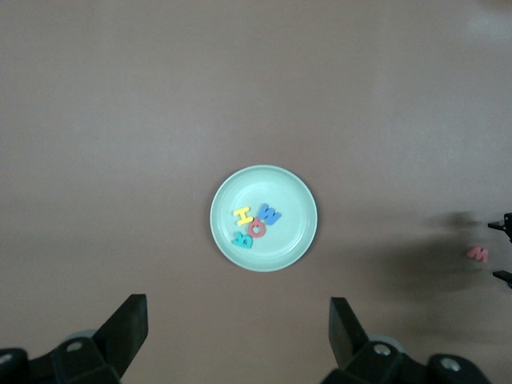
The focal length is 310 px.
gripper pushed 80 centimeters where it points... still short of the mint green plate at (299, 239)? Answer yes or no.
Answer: no
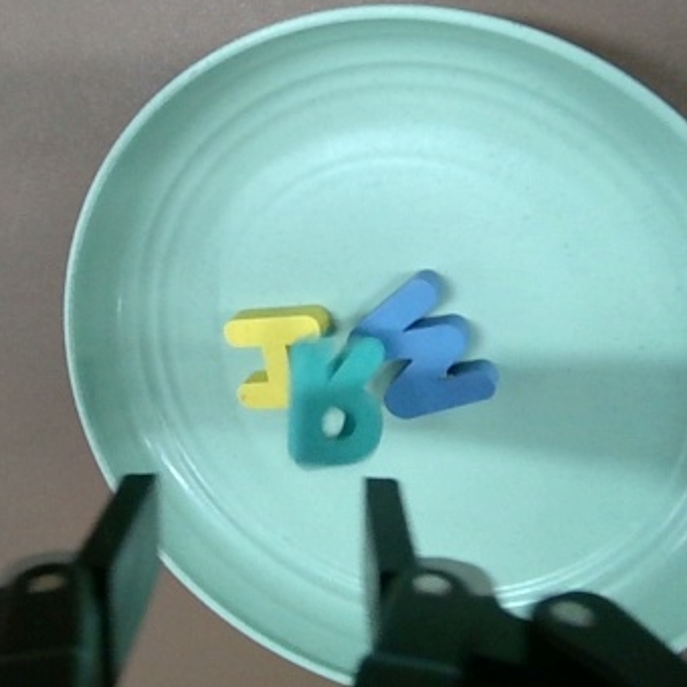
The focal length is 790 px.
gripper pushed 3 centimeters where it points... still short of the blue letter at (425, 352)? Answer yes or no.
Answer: yes
